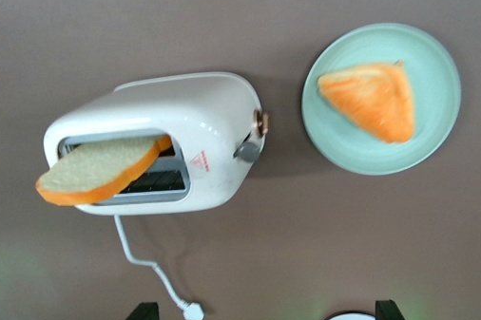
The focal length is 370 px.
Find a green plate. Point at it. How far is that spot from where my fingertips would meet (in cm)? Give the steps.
Where the fingertips would meet: pixel (271, 298), depth ≈ 15.5 cm
Green plate: pixel (388, 43), depth ≈ 45.5 cm
Ahead = object depth − fingertip depth = 45.5 − 15.5 = 30.0 cm
Right of the fingertips ≈ 12.7 cm
Down from the fingertips ≈ -21.5 cm
Distance = √(ahead² + right² + down²) = √(30.0² + 12.7² + (-21.5)²) = 39.0 cm
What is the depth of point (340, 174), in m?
0.552
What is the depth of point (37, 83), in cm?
54.9
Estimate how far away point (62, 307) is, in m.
0.775
